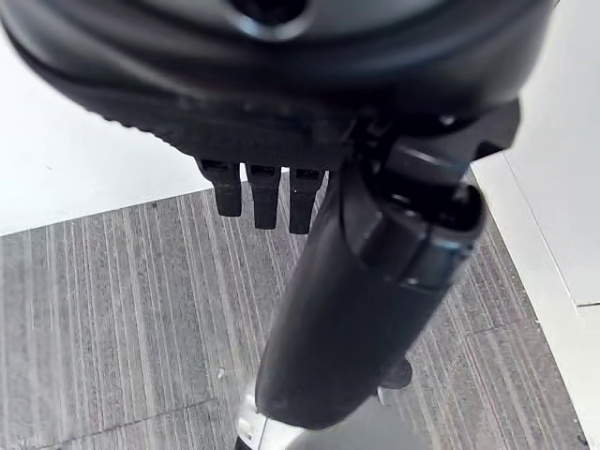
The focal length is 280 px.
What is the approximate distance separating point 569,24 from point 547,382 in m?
0.608

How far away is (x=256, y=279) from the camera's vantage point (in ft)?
1.944

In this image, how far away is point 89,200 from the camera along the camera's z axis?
582 mm

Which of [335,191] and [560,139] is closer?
[335,191]

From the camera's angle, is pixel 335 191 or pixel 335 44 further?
pixel 335 191

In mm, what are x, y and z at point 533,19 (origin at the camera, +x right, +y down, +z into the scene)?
(31, -30, 38)

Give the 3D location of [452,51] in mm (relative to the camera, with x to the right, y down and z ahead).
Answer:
(20, -26, 39)

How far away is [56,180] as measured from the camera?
50.4 cm

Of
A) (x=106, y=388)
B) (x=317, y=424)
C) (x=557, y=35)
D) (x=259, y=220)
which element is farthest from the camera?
(x=106, y=388)

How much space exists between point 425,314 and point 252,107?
55 millimetres

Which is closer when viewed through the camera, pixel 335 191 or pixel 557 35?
pixel 335 191

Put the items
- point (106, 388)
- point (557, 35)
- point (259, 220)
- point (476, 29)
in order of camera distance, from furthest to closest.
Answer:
point (106, 388)
point (557, 35)
point (259, 220)
point (476, 29)

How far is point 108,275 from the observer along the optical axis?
23.08 inches

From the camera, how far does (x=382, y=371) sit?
0.073 metres

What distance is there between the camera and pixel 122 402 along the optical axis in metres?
0.524

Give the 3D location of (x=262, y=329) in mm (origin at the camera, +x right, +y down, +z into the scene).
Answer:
(-100, 188, 568)

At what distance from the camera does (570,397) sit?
534mm

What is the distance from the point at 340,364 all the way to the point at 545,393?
0.698 m

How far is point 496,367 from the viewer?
0.553 m

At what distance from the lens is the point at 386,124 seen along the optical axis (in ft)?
0.176

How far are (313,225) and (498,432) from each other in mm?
678

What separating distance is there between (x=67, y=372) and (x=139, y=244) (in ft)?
0.879

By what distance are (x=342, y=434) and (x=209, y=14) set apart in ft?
0.591
